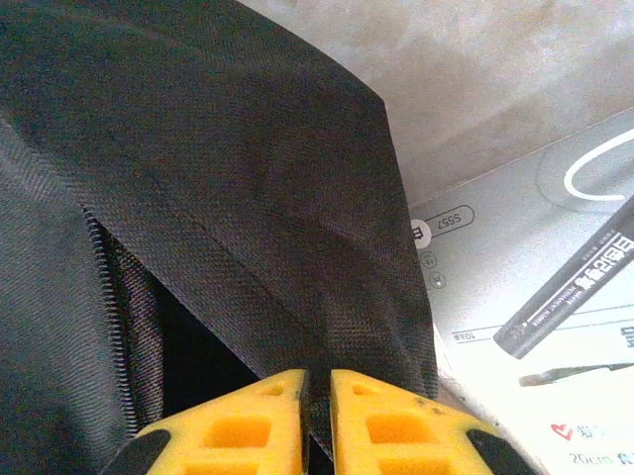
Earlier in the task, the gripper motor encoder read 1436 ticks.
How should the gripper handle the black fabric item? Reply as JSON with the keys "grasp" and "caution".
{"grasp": "pinch a loose fold of the fabric", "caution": "avoid snagging the zipper teeth"}

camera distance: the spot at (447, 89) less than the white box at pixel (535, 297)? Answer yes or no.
no

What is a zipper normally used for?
It is used to open and close an opening in fabric.

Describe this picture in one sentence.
A yellow gripper is over a black fabric item with a zipper, next to pale printed packaging on a greyish surface.

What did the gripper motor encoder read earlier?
It read 1436 ticks.

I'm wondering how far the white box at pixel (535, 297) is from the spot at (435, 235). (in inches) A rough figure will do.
2 in

